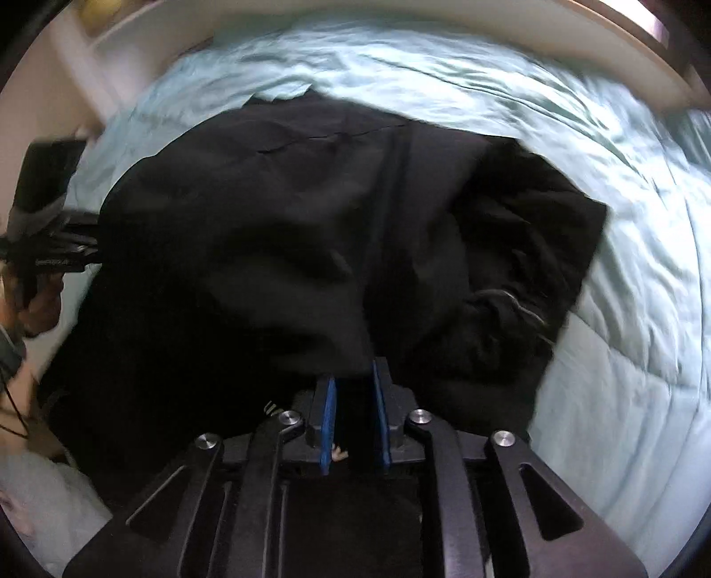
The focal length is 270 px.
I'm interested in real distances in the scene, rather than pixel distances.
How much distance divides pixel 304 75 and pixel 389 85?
181 millimetres

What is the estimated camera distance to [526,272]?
0.19 metres

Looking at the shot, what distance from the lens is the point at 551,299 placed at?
0.579ft

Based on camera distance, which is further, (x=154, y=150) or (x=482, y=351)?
(x=154, y=150)

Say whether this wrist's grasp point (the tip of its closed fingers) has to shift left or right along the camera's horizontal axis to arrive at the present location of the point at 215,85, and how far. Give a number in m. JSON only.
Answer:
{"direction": "left", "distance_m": 0.355}

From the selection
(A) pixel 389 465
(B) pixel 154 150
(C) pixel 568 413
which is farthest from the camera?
(B) pixel 154 150

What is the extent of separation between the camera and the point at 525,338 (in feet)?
0.54

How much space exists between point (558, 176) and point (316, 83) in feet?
1.40

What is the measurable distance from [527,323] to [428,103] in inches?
13.77

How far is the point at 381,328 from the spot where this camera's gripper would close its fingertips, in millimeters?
34

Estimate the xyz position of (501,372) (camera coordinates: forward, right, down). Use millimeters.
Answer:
(167, 103, 54)

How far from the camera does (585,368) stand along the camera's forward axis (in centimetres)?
18.1

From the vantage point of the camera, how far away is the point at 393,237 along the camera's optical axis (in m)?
0.15

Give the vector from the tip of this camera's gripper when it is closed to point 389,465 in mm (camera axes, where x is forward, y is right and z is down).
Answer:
(-69, 7, 7)

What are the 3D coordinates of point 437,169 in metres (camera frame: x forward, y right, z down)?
(0.164, 0.055, -0.085)

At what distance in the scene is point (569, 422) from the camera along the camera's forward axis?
16.6 centimetres

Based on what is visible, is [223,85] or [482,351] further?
[223,85]

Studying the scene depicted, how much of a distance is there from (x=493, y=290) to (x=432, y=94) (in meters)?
0.35

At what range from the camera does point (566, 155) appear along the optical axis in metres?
0.26

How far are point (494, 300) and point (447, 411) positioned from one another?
0.09 m

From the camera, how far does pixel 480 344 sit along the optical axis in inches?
6.77

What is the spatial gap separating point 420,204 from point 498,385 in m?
0.14

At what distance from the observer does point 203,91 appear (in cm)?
46.2

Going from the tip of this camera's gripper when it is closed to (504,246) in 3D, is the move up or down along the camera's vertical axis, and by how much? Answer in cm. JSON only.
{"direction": "up", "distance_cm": 7.9}

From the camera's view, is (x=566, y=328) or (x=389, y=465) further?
(x=566, y=328)

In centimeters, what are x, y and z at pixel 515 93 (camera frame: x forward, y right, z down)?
(31.4, 27.8, -35.3)

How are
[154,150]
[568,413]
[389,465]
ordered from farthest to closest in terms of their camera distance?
[154,150] → [568,413] → [389,465]
